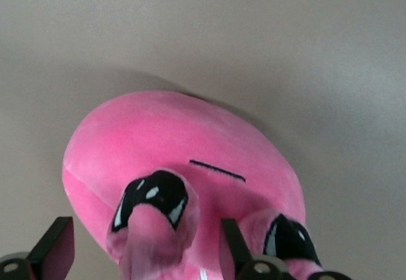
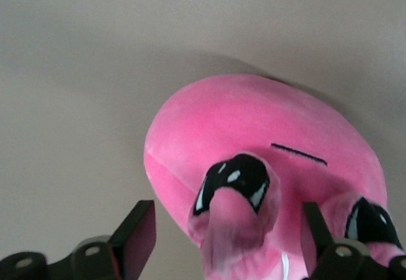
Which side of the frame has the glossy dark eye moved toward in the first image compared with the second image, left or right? left
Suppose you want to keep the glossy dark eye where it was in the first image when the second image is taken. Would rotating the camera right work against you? no
